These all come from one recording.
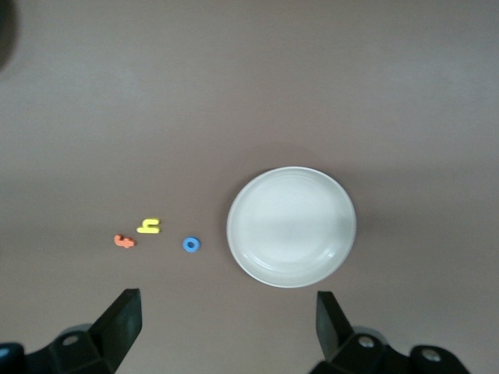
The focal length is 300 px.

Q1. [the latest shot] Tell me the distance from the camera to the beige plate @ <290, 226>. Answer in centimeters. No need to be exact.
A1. Roughly 49 centimetres

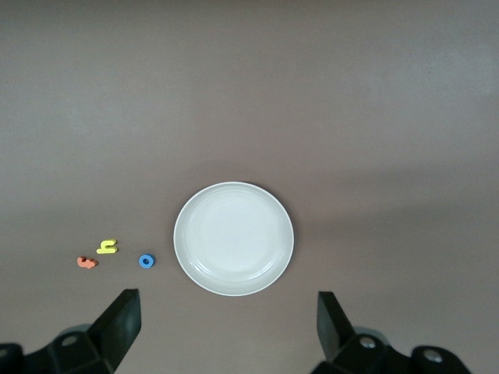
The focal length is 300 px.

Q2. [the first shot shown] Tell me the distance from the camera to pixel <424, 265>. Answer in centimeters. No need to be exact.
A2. Roughly 51 centimetres

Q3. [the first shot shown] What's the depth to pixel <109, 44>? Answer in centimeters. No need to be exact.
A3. Roughly 42 centimetres

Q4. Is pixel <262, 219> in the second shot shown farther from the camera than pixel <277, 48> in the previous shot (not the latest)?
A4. Yep

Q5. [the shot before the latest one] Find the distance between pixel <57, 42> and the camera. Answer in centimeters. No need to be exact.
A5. Roughly 42 centimetres

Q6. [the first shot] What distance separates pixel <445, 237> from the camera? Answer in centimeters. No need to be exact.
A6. Roughly 50 centimetres

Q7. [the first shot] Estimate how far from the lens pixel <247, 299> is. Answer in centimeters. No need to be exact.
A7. Roughly 52 centimetres

